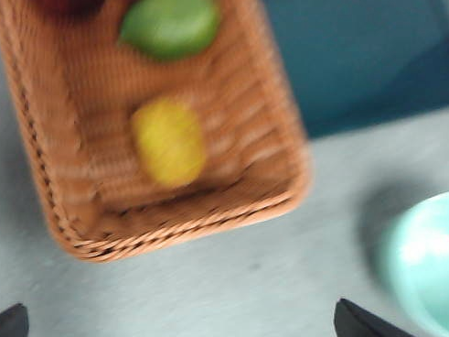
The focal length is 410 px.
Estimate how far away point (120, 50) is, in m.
0.363
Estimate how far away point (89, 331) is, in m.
0.331
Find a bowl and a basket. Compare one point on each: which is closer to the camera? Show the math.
Bowl: at (432, 266), depth ≈ 38.9 cm
Basket: at (101, 139), depth ≈ 34.7 cm
Depths: 34.7 < 38.9
Closer to the camera: basket
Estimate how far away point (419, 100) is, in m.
0.415
